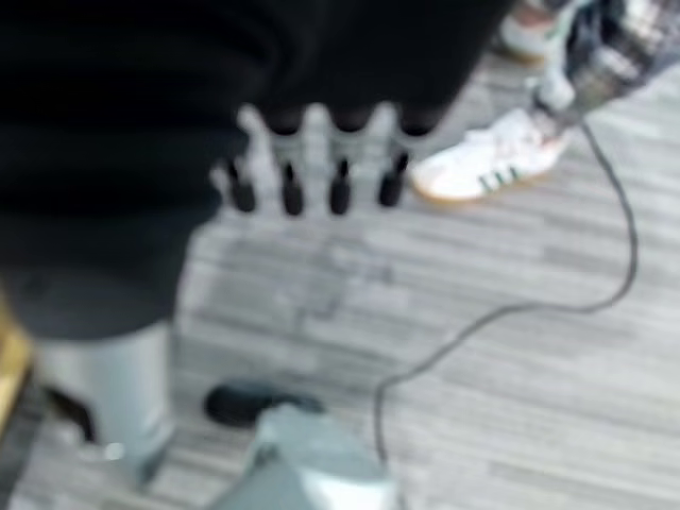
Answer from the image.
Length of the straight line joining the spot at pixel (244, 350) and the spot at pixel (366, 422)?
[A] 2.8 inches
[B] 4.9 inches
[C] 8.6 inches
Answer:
C
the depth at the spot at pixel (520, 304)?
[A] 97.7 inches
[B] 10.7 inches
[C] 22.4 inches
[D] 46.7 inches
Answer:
C
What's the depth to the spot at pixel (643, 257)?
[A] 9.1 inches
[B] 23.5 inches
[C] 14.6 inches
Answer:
B
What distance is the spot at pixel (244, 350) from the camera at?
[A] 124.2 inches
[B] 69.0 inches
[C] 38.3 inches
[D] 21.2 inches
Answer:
D
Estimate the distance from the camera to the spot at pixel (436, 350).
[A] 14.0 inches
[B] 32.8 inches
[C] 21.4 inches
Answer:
C
